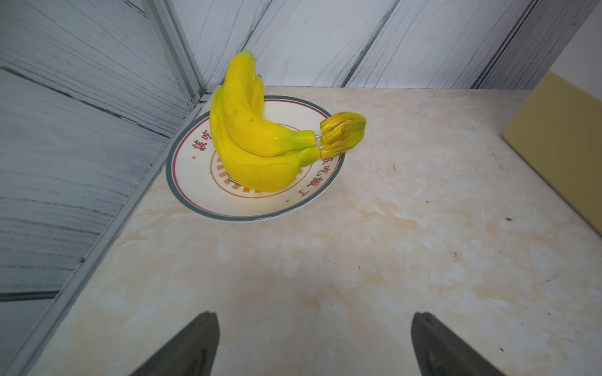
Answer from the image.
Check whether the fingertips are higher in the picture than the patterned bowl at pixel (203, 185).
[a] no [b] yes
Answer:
[a]
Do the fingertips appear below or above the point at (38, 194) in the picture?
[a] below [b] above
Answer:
[a]
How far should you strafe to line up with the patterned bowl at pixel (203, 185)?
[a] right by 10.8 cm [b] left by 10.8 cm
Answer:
[b]
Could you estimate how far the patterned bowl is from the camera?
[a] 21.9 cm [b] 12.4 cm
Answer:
[a]
